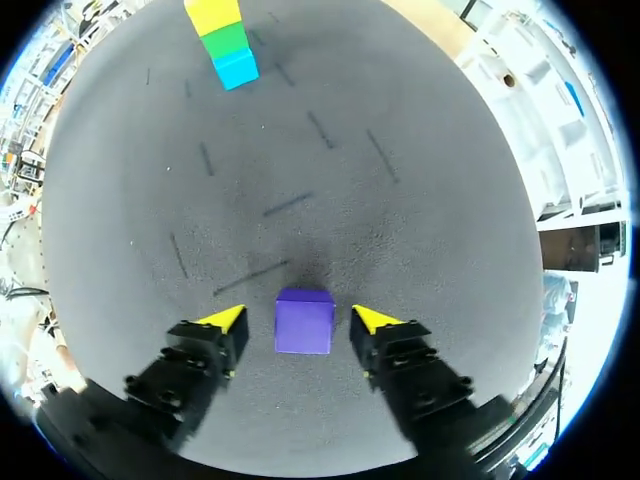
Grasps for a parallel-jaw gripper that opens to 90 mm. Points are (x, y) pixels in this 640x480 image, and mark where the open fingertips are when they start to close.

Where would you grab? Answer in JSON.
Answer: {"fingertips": [[262, 312], [347, 314]]}

